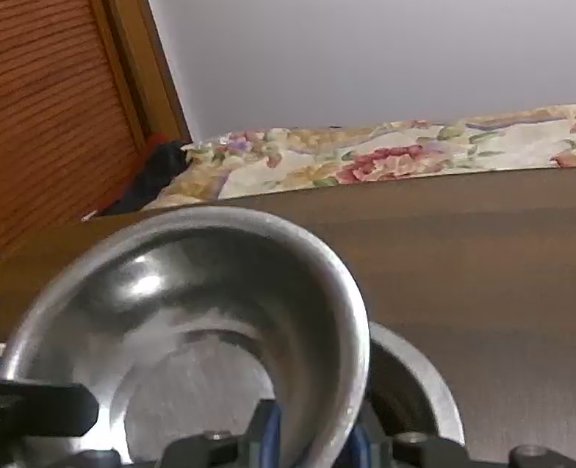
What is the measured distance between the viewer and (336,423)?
12.7 centimetres

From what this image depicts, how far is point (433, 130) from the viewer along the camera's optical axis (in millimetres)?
1425

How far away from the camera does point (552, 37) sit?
1.836 metres

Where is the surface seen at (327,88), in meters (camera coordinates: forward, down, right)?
(2.299, -0.633, 0.165)

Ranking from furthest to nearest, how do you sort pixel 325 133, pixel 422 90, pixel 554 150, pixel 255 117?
1. pixel 255 117
2. pixel 422 90
3. pixel 325 133
4. pixel 554 150

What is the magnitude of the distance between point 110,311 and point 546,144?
1208 millimetres

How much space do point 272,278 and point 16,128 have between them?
1183 millimetres

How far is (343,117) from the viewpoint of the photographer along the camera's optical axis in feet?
7.667

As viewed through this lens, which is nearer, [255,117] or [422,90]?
[422,90]

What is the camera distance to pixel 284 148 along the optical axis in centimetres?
155.2

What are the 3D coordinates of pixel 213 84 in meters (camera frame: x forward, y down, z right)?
(2.485, -0.709, -0.353)

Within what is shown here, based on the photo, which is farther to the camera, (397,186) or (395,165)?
(395,165)

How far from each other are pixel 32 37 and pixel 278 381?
1.309 m

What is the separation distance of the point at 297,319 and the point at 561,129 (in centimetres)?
127.5

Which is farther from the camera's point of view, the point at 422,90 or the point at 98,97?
the point at 422,90

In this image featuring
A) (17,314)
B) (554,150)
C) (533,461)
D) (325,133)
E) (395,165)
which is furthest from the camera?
(325,133)

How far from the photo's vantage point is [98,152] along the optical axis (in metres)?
1.404

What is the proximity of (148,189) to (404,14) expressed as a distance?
1283 mm

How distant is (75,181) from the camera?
132.5 centimetres

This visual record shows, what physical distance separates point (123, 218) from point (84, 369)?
16.70 inches

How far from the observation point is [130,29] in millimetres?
2218

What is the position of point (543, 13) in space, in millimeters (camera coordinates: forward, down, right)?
(1807, -873, 960)

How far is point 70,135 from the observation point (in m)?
1.312
